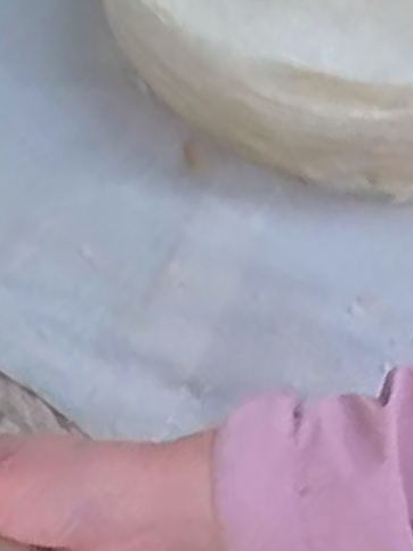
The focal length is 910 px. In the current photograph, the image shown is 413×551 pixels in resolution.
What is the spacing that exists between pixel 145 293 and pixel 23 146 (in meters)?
0.134

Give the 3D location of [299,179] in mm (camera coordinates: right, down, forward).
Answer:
(56, -57, 539)

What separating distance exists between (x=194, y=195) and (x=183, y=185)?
1.0 centimetres

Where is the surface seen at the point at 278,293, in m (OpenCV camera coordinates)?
(0.041, 0.010, 0.516)

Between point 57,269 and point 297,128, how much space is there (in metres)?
0.163

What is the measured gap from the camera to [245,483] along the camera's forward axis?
35.8cm

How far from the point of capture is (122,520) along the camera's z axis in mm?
376

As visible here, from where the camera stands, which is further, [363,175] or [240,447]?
[363,175]

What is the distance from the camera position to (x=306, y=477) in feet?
1.142

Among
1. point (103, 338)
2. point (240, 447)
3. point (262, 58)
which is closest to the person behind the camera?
point (240, 447)

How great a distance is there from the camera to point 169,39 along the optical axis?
496 millimetres

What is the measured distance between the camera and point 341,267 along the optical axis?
0.520 metres

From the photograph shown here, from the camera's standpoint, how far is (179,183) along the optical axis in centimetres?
55.2

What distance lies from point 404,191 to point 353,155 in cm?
4.4

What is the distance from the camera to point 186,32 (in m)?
0.477

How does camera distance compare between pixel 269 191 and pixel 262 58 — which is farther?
pixel 269 191

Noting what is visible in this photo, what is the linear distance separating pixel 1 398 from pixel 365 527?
0.742ft

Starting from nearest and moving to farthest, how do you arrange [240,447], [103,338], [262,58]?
[240,447] → [262,58] → [103,338]

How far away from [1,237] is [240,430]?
0.241m

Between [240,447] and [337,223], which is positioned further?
[337,223]

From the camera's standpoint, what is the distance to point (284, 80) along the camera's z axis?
18.59 inches

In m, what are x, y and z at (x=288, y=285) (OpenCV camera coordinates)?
(0.047, 0.006, 0.518)

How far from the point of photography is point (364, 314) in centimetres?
50.8
